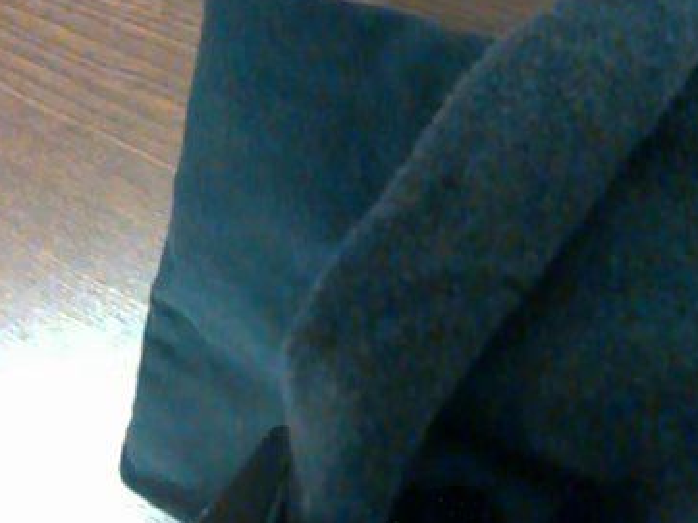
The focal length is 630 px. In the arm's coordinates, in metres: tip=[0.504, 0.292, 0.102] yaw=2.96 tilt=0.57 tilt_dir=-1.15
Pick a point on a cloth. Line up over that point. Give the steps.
Cloth: pixel (565, 261)
Where the gripper would land: (346, 460)
Error right in the image ≈ 0.030 m
Error up in the image ≈ 0.030 m
Image right, in the arm's axes = (cos(yaw), sin(yaw)) = (cos(2.96), sin(2.96)) = (-0.984, 0.181)
Image up, in the arm's axes = (-sin(yaw), cos(yaw)) = (-0.181, -0.984)
Move = error right × image right + error up × image up = 0.030 × (-0.984, 0.181) + 0.030 × (-0.181, -0.984) = (-0.035, -0.024) m
Target = tip + move = (0.504, 0.292) + (-0.035, -0.024) = (0.469, 0.268) m
Length of the move = √((-0.035)² + (-0.024)²) = 0.042 m
Lined up already (within 0.02 m)? 0.042 ≥ 0.02, so no
